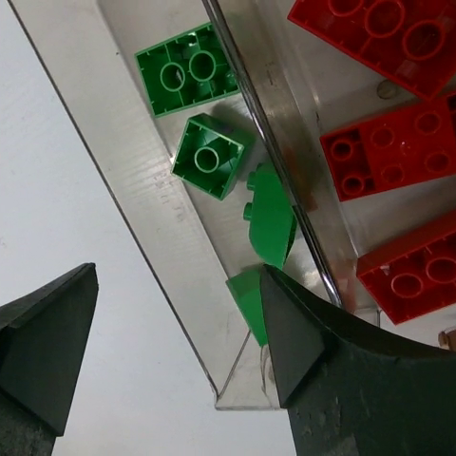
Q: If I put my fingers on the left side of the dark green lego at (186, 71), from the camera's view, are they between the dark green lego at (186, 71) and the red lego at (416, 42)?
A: no
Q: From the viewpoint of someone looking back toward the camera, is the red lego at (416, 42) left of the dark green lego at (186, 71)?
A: yes
